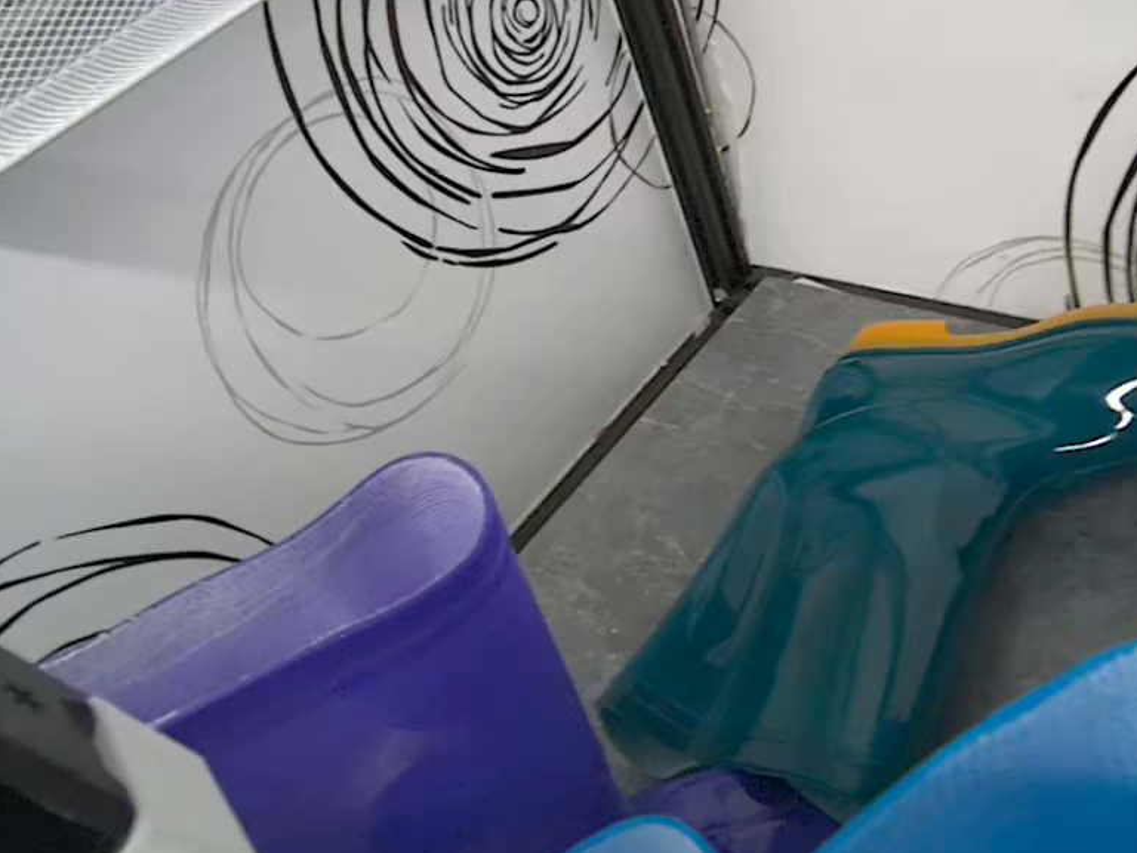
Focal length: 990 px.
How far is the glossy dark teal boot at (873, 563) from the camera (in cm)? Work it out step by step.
True span ≈ 28.9 cm
Edges: (696, 764), (1099, 309)
Apparent span = √((1099 − 696)² + (764 − 309)²) = 608 px
Depth = focal length × true span ÷ apparent span = 990 × 28.9 ÷ 608 = 47.1 cm
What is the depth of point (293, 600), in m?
0.255
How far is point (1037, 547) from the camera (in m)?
0.516
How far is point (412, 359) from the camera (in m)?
0.637
